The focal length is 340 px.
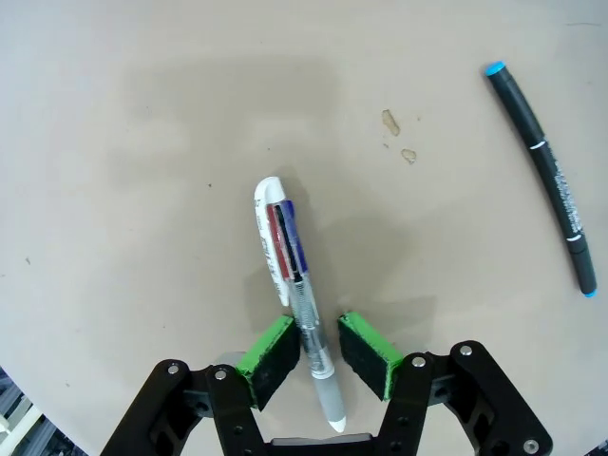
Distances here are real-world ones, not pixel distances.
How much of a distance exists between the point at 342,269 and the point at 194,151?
0.248 feet

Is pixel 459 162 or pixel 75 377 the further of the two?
pixel 75 377

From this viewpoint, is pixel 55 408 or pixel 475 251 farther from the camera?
pixel 55 408

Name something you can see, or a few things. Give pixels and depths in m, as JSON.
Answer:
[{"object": "white pen", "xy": [285, 248], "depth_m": 0.128}]

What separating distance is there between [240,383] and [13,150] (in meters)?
0.151

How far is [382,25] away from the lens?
0.348 ft

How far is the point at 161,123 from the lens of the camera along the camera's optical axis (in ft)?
0.393

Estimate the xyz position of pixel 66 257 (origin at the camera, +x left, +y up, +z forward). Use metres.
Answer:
(0.117, -0.013, 0.142)

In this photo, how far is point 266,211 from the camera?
0.410ft

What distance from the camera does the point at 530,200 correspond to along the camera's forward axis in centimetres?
12.8

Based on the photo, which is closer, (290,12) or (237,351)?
(290,12)

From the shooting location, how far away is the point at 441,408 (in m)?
0.174

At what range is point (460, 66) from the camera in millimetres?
110

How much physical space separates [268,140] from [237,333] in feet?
0.292

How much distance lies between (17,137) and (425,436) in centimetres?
28.6

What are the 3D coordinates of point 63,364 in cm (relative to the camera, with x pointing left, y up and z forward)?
(15.4, -8.4, 17.1)

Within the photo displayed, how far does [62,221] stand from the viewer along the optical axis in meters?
0.135

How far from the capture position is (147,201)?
0.131m
